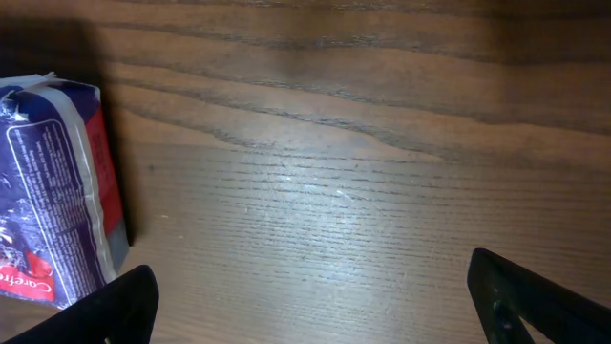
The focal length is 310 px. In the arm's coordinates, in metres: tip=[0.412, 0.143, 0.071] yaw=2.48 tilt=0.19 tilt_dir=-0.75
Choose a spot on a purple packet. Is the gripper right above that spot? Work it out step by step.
Purple packet: at (62, 225)
Going straight down, the gripper lands at: (330, 178)
Error right in the image: about -0.119 m
Error up in the image: about -0.012 m
Image right, in the arm's axes = (cos(yaw), sin(yaw)) = (cos(2.48), sin(2.48)) = (-0.789, 0.614)
Image up, in the arm's axes = (-sin(yaw), cos(yaw)) = (-0.614, -0.789)
Move = error right * image right + error up * image up = -0.119 * (-0.789, 0.614) + (-0.012) * (-0.614, -0.789) = (0.101, -0.064) m
New position = tip + move = (0.412, 0.143) + (0.101, -0.064) = (0.513, 0.079) m
Distance to move = sqrt(0.101^2 + (-0.064)^2) = 0.120 m
Lined up (within 0.02 m)? 0.120 >= 0.02, so no
